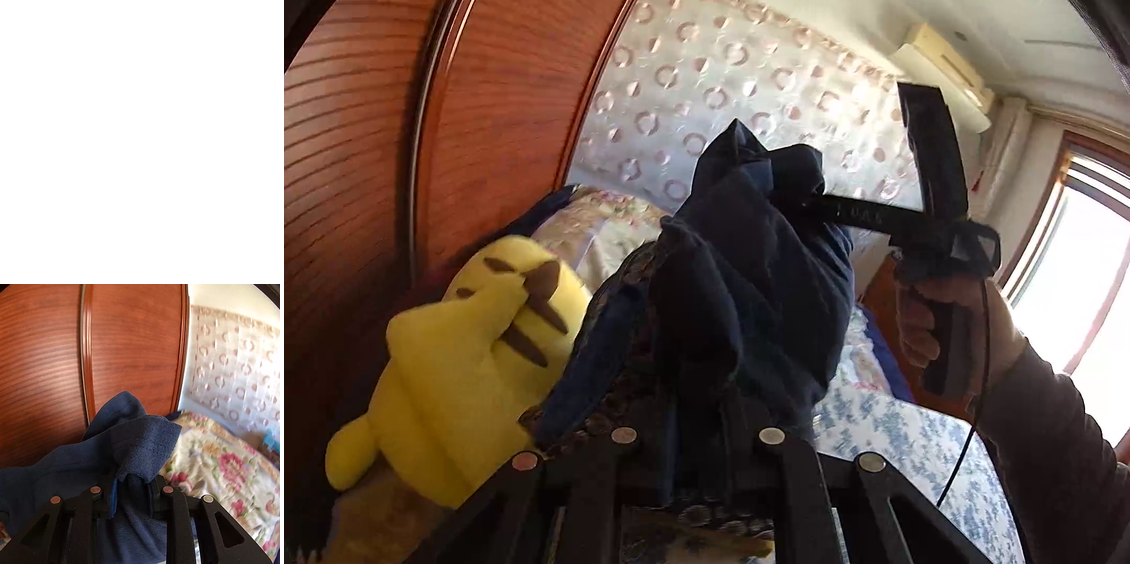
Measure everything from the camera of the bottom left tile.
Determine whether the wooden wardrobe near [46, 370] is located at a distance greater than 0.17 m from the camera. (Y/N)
Y.

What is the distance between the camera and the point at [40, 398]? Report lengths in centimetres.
39.9

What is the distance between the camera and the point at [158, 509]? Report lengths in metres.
0.065

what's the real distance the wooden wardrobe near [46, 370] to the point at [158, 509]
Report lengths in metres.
0.510

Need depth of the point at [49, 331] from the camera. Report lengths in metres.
0.301

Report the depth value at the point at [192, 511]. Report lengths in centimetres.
6.2

